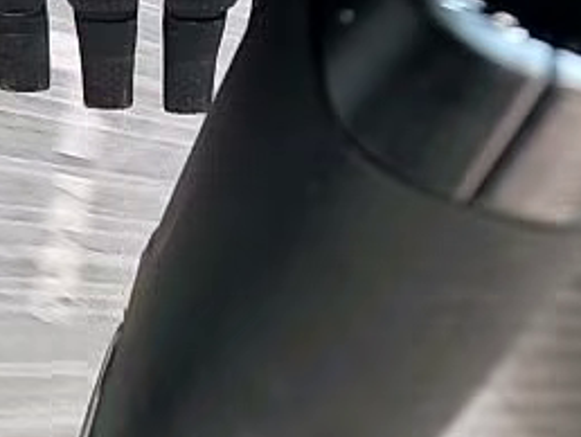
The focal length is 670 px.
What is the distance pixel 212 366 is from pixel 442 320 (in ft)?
0.07

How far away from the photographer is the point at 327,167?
58 millimetres

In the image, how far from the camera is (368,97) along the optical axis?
0.06m

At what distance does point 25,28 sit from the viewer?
0.13 metres

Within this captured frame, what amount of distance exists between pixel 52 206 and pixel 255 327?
60.1 cm

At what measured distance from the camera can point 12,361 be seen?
60.3 cm

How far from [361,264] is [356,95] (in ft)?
0.05

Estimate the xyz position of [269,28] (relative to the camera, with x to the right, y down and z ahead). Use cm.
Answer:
(-0.2, -1.7, 6.1)

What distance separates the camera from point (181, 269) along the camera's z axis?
7.1 cm

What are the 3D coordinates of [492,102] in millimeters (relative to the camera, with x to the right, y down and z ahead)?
(14, -9, 53)

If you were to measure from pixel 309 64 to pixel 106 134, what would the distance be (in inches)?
24.97

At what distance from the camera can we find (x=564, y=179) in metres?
0.06

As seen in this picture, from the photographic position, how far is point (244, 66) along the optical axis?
0.210ft

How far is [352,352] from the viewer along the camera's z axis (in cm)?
6.6

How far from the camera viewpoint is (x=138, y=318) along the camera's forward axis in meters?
0.08

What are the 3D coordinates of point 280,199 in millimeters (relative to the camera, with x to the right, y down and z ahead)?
(-1, -2, 61)
